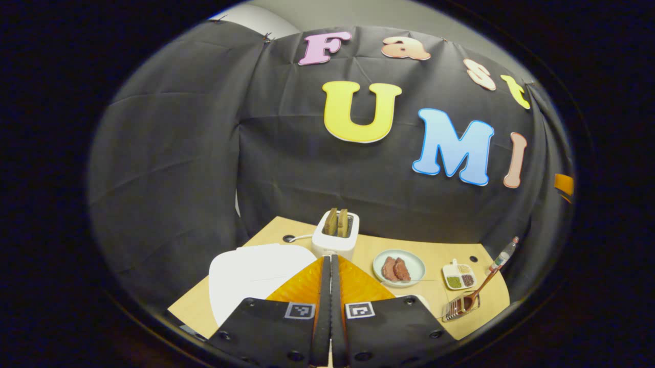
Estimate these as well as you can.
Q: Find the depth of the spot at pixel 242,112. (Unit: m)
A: approximately 0.753 meters
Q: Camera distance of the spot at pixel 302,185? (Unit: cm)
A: approximately 78.2 centimeters
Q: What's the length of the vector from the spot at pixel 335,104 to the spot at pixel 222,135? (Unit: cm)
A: approximately 61.2 centimeters
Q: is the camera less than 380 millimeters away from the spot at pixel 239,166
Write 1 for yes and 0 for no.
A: 0
